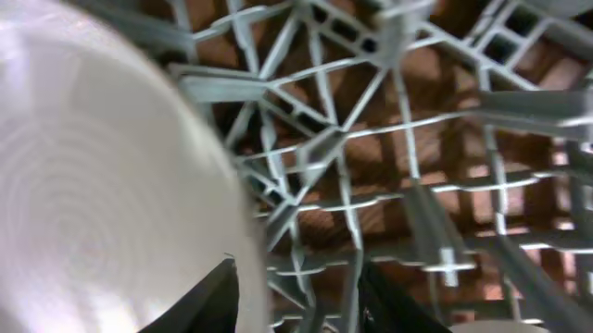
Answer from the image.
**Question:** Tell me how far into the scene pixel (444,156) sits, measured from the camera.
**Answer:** Approximately 0.165 metres.

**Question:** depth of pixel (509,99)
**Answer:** Roughly 0.128 metres.

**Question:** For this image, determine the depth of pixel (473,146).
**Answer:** Somewhere near 0.160 metres.

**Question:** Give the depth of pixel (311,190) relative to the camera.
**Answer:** 0.187 metres.

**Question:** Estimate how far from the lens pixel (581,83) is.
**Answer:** It's roughly 0.139 metres from the lens.

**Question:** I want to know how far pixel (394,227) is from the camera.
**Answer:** Looks like 0.180 metres.

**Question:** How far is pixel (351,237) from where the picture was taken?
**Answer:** It's about 0.186 metres away.

